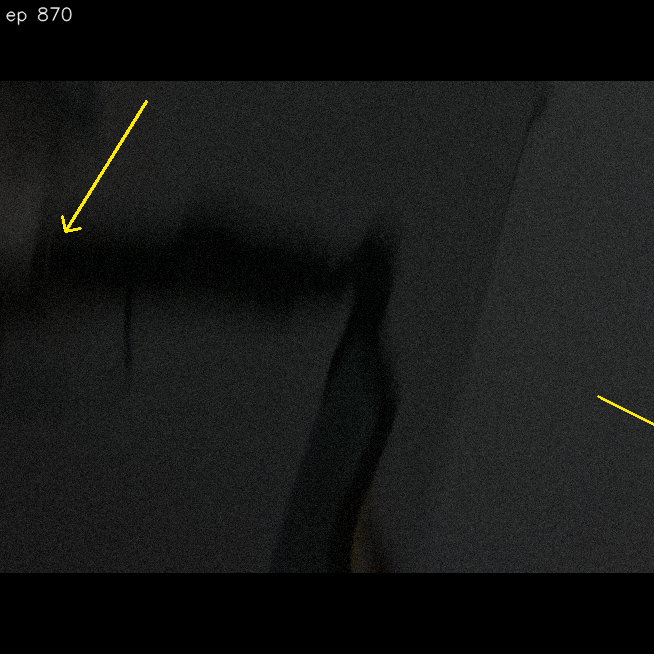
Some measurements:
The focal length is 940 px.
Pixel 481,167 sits 897 mm from the camera.
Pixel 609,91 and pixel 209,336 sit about 418 mm from each other.
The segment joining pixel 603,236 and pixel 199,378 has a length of 359 mm.
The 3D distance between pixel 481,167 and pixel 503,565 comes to 372 mm.
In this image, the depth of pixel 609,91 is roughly 845 mm.
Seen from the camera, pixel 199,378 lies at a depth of 758 mm.
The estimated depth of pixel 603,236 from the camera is 798 mm.
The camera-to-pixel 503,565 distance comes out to 754 mm.
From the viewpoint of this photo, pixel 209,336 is 766 mm away.
